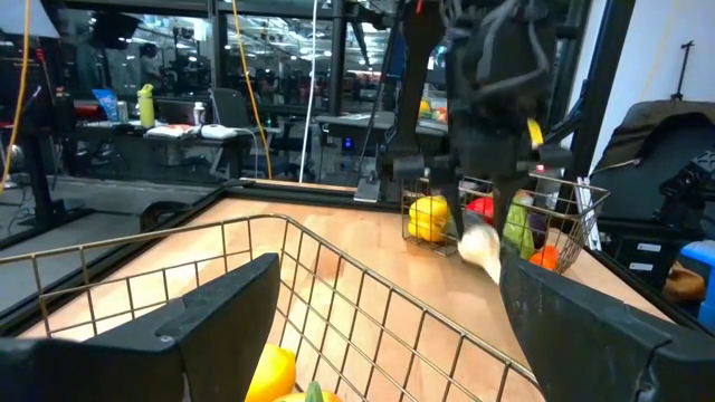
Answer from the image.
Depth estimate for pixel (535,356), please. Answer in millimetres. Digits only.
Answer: 89
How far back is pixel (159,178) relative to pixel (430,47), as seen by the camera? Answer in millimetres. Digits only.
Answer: 2663
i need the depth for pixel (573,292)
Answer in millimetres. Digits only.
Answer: 80
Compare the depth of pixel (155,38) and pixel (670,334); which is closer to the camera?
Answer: pixel (670,334)
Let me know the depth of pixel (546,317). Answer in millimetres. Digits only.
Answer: 84
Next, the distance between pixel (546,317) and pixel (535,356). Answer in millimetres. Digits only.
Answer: 12
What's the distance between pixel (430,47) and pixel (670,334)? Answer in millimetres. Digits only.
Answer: 623
